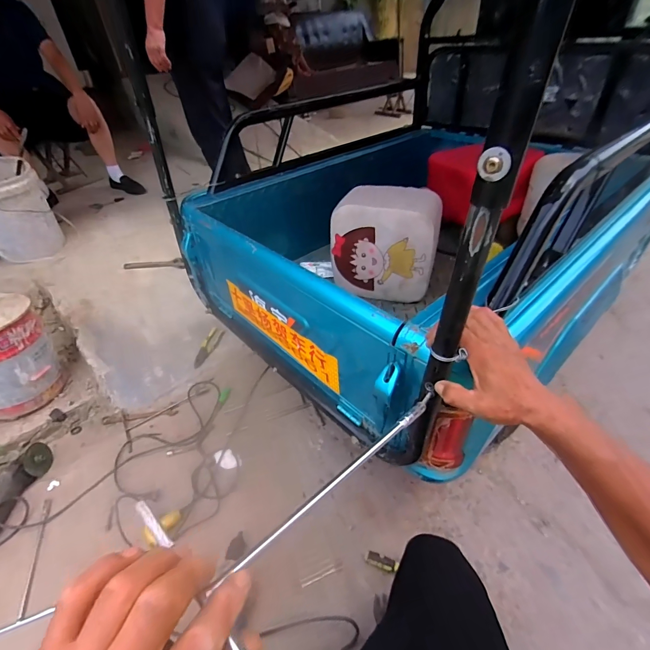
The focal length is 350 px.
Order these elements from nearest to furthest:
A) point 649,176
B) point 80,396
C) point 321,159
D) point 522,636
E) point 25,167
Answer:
point 522,636
point 649,176
point 321,159
point 80,396
point 25,167

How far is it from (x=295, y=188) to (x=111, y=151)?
1798 millimetres

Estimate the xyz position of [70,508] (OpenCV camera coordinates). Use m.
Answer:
(-0.714, 0.515, 0.994)

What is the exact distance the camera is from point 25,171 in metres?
1.585

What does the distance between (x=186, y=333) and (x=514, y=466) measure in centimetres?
131.2

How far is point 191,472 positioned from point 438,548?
72.8 cm

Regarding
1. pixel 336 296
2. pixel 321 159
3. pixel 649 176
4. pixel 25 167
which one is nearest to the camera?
pixel 336 296

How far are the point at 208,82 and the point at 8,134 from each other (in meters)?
1.021

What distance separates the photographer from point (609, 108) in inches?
39.73

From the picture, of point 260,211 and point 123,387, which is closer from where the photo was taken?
point 260,211

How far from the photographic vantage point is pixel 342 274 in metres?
0.988

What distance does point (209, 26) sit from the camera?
5.425 ft

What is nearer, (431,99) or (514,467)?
(514,467)

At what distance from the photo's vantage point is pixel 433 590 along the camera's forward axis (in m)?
0.575

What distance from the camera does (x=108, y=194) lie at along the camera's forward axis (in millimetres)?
2315

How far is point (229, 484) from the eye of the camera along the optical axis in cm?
101.8

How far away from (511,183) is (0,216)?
2036mm

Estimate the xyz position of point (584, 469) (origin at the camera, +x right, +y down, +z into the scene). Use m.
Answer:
(0.265, 0.148, 0.363)

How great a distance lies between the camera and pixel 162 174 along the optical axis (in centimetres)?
87.1

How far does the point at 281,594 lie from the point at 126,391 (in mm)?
872

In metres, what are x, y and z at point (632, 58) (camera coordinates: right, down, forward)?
(0.807, -0.698, 0.928)

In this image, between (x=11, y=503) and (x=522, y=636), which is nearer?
(x=522, y=636)

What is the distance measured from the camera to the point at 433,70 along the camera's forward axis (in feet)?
4.287
